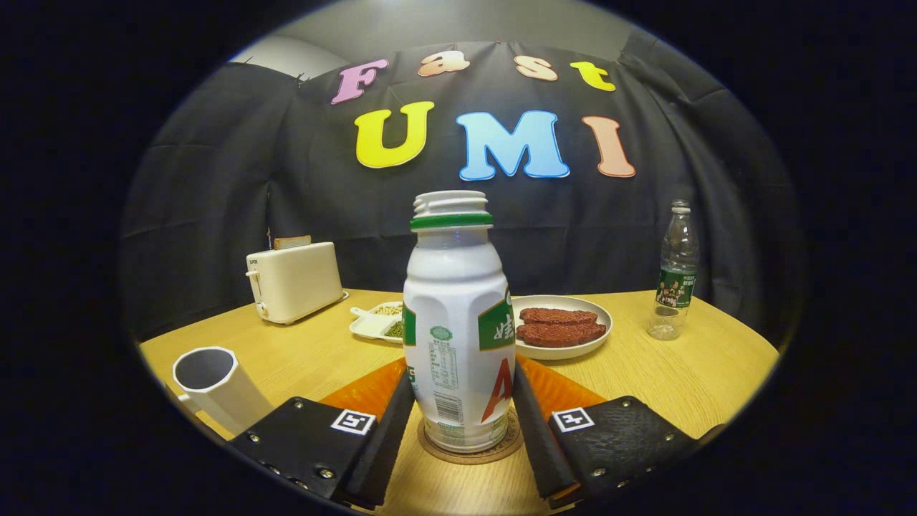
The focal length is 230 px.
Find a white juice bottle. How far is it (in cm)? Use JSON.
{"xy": [460, 330], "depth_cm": 9.4}
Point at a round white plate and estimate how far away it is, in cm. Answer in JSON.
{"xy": [530, 302], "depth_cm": 39.4}
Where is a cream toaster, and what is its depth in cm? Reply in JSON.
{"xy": [294, 276], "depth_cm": 42.6}
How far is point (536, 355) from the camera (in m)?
0.262
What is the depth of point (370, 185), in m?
0.774
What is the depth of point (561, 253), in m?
0.703
